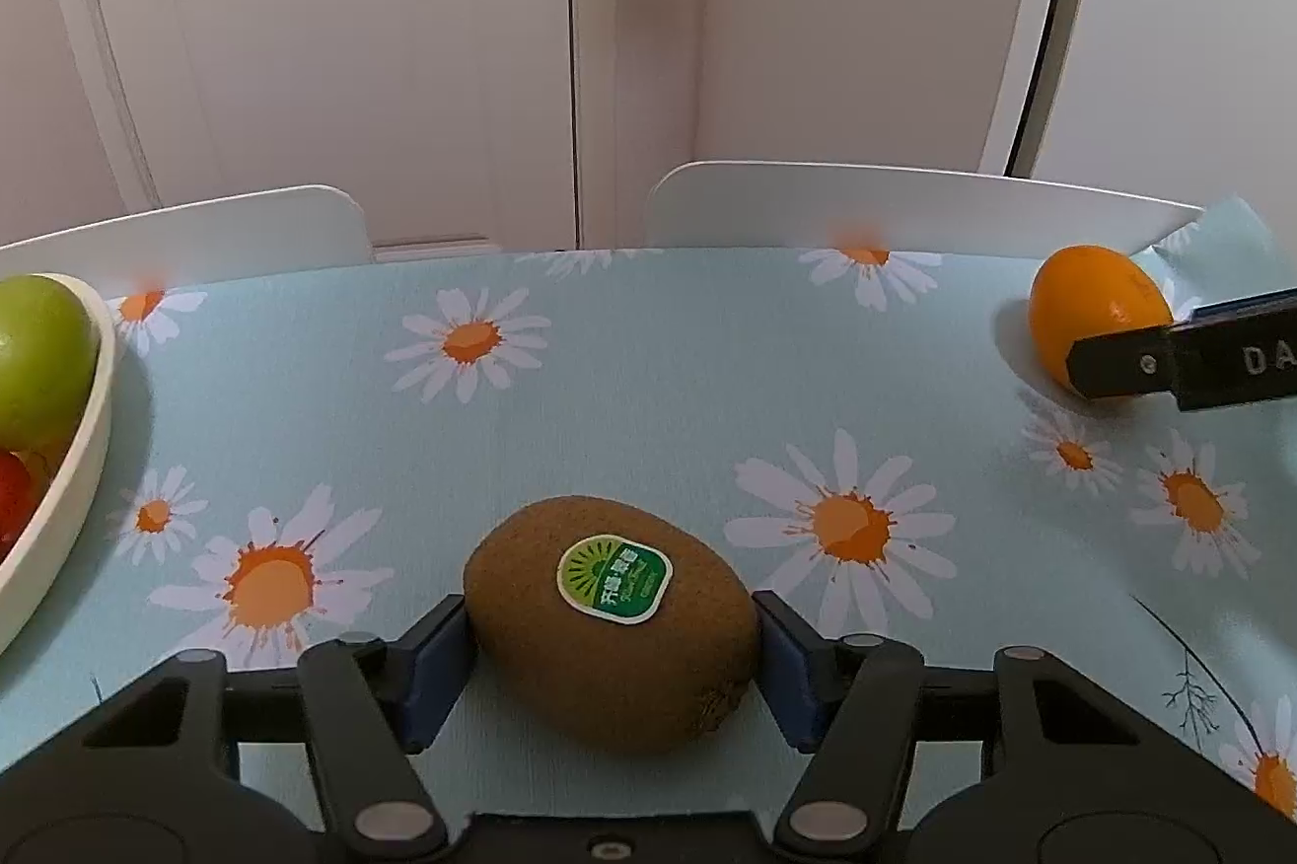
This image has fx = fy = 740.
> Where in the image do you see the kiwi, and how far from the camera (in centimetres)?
x=612, y=618, 13 centimeters
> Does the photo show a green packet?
nope
